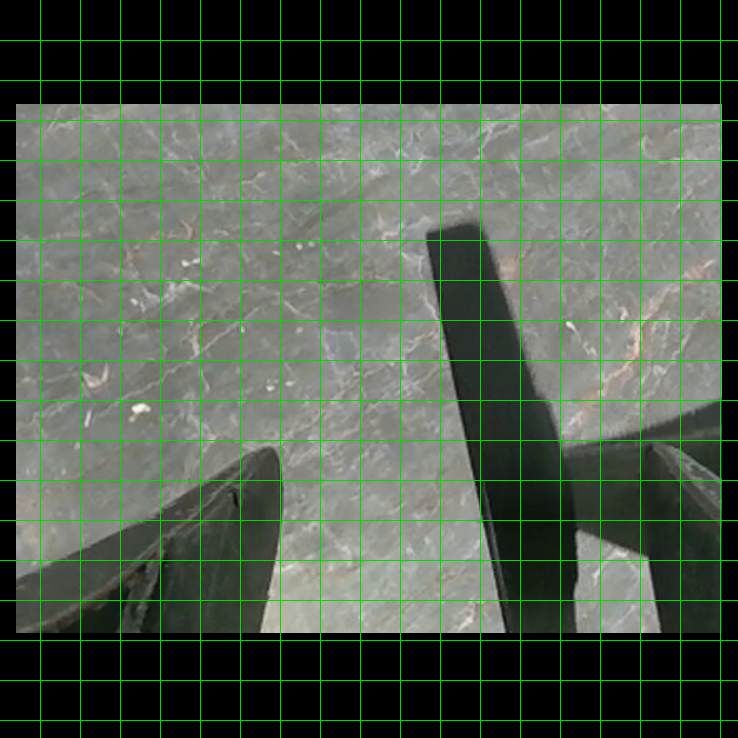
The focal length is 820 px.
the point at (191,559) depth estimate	11.0 cm
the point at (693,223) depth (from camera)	57.3 cm
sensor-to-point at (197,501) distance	12.1 cm
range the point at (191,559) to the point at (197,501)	1.3 cm
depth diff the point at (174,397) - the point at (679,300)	-15.1 cm
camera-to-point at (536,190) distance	51.3 cm
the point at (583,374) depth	51.7 cm
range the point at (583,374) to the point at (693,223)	15.8 cm
